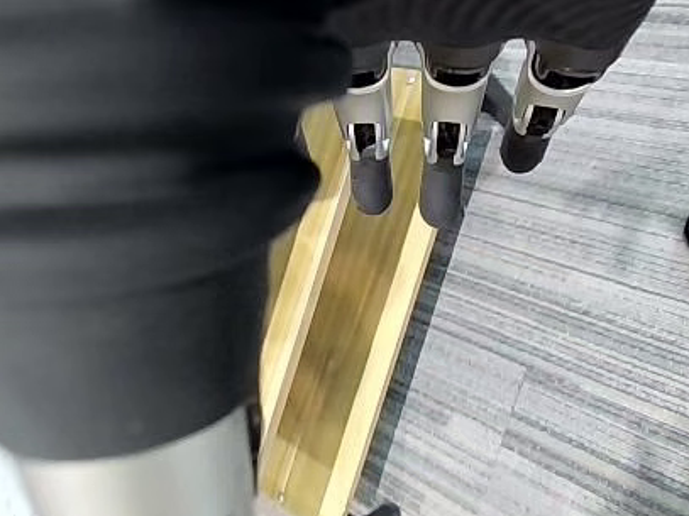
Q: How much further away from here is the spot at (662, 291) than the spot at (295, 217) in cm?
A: 44.5 cm
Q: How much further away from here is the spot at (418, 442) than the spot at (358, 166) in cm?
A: 51.0 cm
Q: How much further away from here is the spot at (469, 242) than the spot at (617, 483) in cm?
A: 12.2 cm
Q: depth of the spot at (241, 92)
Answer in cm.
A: 4.9 cm
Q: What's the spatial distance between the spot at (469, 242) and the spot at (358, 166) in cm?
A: 51.0 cm
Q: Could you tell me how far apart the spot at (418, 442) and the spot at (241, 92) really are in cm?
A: 67.9 cm
